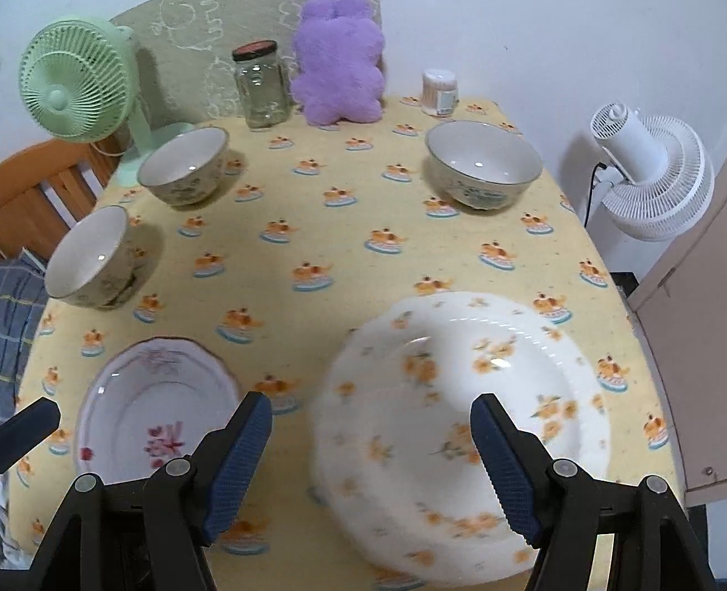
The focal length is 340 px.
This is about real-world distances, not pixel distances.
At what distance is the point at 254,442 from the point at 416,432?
16.1 cm

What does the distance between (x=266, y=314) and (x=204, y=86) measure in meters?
0.489

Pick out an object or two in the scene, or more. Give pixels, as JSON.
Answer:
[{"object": "white fan", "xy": [652, 173]}]

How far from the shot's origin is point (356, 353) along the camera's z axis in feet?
0.760

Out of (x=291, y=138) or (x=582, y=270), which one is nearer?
(x=582, y=270)

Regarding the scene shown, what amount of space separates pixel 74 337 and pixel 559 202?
61.8 cm

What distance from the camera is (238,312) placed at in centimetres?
30.4

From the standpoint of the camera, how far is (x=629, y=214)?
19.71 inches

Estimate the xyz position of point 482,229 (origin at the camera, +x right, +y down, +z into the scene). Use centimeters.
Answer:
(12.7, -7.2, 35.0)

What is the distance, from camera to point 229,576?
174mm

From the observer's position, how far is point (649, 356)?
0.979m

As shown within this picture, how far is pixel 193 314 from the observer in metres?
0.305

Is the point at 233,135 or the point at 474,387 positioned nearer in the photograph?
the point at 474,387

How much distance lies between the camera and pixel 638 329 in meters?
1.044

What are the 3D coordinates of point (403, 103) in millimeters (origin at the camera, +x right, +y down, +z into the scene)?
(68, -333, 528)

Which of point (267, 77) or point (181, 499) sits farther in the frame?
point (267, 77)

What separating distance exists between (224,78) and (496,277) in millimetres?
560

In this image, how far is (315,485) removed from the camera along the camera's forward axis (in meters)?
0.218
